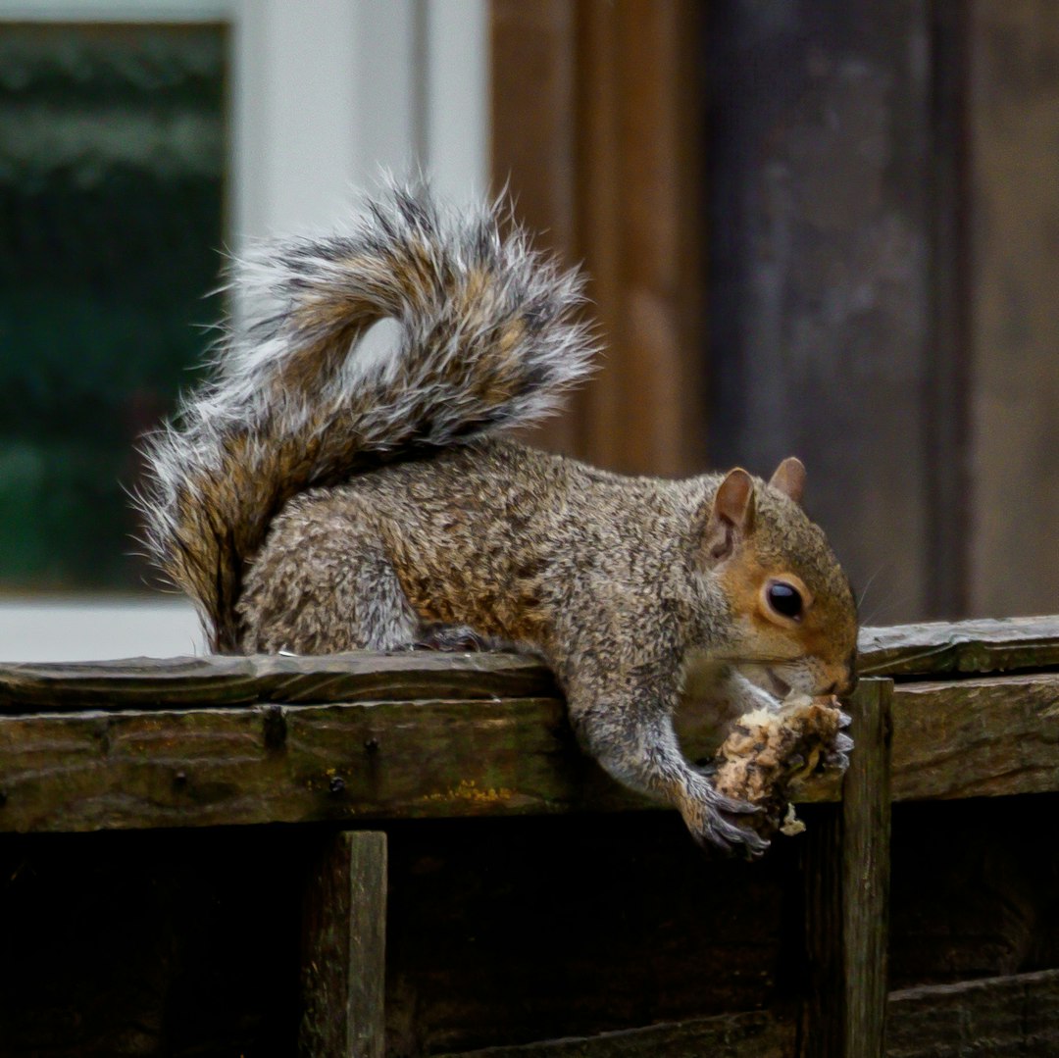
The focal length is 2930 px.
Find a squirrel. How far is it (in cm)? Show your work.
Pixel: (472, 504)
Opposite edges: (223, 351), (847, 689)
Size in the image = √((847 − 223)² + (689 − 351)²) = 710 px
True size ≈ 26.2 cm
Depth = focal length × true size / size in the image = 2930 × 26.2 / 710 = 108.1 cm
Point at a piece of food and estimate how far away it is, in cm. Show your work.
Pixel: (780, 756)
Opposite edges: (738, 798), (834, 698)
Size in the image = √((834 − 738)² + (798 − 698)²) = 139 px
True size ≈ 4.4 cm
Depth = focal length × true size / size in the image = 2930 × 4.4 / 139 = 92.7 cm
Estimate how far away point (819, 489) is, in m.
1.483
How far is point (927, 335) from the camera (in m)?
1.480
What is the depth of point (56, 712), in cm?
82.6
